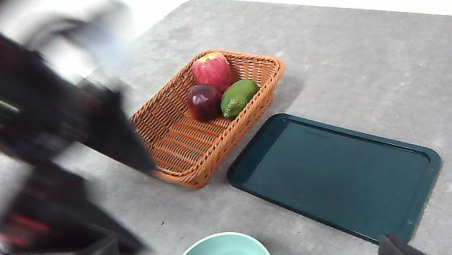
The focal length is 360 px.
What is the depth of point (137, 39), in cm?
94.2
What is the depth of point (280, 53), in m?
0.743
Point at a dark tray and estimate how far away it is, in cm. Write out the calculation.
Pixel: (336, 173)
Endpoints: (252, 138), (425, 204)
Apparent span = sqrt((425 - 252)^2 + (204 - 138)^2) = 185 px
Real span: about 27.1 cm
Depth = focal length * real span / apparent span = 360 * 27.1 / 185 = 52.7 cm
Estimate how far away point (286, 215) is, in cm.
47.9
